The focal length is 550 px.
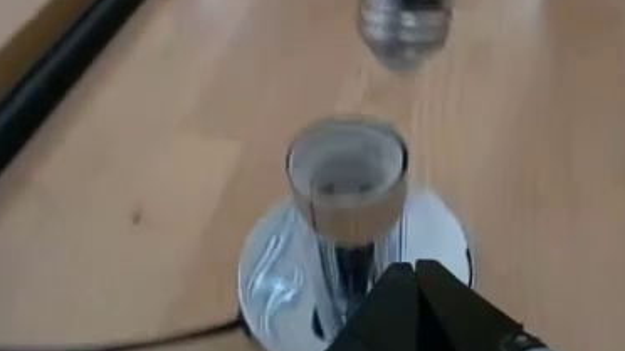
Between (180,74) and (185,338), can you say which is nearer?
(185,338)

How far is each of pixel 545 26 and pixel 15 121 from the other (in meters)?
0.33

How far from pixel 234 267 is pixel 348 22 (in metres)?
0.21

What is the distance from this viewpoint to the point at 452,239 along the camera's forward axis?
0.22m

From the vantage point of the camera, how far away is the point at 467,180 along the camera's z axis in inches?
10.33

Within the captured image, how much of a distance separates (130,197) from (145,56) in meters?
0.13

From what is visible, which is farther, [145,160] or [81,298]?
[145,160]

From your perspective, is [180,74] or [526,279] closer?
[526,279]

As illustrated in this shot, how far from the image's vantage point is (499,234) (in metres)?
0.24

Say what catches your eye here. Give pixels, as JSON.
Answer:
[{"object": "silver socket", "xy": [348, 214]}]

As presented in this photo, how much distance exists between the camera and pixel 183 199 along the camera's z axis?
0.28m

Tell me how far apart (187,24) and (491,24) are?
0.21 m

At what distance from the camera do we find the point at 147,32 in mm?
394

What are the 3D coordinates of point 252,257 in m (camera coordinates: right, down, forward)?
(-0.024, 0.034, 0.229)

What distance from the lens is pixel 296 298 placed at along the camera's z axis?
209 mm

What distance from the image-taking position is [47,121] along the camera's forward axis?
331 millimetres

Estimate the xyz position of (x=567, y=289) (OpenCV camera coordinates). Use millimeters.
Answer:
(105, 47, 214)

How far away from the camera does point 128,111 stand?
1.094ft
